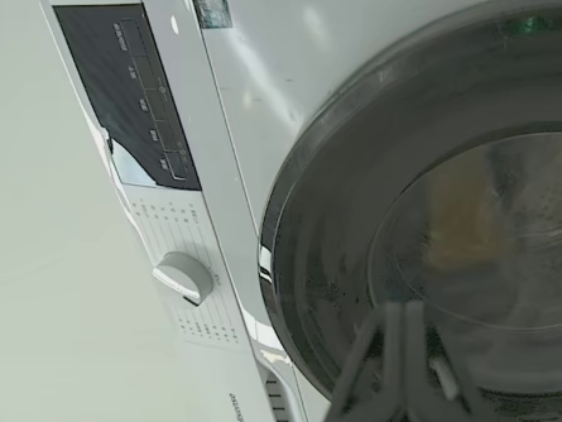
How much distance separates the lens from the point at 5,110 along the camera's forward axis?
129.7cm

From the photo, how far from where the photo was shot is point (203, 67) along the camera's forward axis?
490 millimetres

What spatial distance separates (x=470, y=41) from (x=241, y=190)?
0.23 m

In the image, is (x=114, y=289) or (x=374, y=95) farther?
(x=114, y=289)

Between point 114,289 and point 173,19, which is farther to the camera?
point 114,289

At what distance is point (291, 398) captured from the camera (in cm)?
67.1

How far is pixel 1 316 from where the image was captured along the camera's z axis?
1629 mm

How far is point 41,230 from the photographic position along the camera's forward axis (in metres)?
1.45

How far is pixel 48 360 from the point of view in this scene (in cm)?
169.2

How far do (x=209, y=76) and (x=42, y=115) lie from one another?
2.896ft

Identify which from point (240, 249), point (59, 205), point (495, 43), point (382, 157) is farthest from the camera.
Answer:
point (59, 205)

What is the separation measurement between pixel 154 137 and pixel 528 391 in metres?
0.44

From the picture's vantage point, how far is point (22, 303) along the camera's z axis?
159.3cm

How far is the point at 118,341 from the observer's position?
62.86 inches

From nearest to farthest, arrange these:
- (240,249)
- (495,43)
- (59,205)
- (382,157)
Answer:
1. (495,43)
2. (382,157)
3. (240,249)
4. (59,205)

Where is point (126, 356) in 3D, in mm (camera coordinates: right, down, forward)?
(-383, 368, 1623)

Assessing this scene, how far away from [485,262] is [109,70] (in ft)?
1.17

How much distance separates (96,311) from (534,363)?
46.17 inches

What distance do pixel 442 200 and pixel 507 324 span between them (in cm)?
16.6

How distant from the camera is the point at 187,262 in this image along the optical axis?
60.6 cm

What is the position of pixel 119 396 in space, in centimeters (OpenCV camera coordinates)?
(-42.8, 49.4, 171.5)

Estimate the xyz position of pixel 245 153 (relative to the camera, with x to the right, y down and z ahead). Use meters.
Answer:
(-0.027, -0.045, 0.520)

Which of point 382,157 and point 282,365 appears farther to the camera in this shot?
point 282,365
